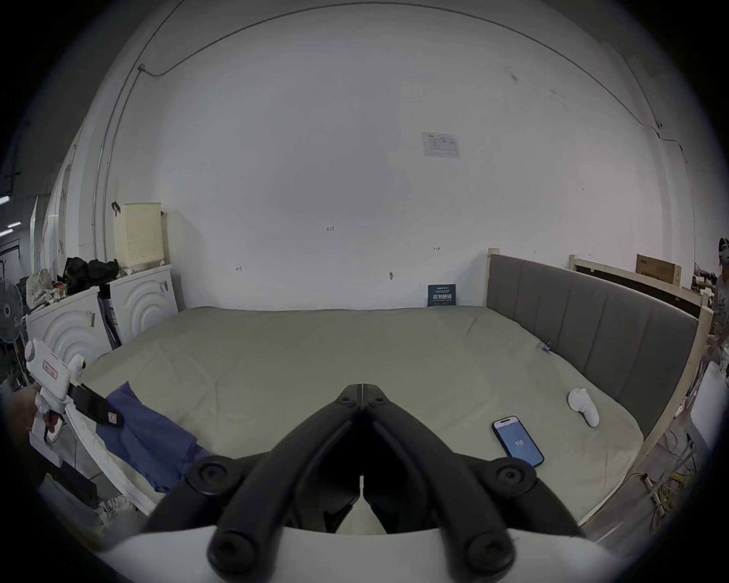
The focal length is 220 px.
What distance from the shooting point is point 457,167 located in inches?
42.44

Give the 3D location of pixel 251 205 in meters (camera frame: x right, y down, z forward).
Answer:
(-0.711, -0.549, 1.175)

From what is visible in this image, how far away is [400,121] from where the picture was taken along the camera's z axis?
3.353ft

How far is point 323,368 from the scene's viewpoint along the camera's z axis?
2.155 feet

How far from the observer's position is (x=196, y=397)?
1.496 ft

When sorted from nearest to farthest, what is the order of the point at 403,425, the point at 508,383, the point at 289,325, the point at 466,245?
the point at 403,425 → the point at 508,383 → the point at 289,325 → the point at 466,245

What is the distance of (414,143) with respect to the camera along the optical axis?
1057mm

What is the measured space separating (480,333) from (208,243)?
1.714 metres

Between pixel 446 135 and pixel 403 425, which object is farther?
pixel 446 135

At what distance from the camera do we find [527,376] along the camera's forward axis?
1.606 ft

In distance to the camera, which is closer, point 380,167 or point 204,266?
point 380,167

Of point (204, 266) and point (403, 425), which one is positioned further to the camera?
point (204, 266)

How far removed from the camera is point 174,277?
1315 millimetres

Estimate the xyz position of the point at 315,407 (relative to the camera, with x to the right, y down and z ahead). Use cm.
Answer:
(-12.4, 29.1, 48.8)

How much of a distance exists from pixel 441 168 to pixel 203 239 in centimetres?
164.6

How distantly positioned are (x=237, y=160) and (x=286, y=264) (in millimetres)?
807

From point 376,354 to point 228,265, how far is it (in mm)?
1173

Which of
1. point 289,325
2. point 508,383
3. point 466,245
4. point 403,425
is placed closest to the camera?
point 403,425

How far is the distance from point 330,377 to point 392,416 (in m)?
0.586

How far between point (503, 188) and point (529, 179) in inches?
10.08

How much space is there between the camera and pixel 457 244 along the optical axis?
1193 mm

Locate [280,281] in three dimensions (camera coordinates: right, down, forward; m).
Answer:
(-0.523, -0.066, 1.282)

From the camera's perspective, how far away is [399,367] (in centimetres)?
65.0
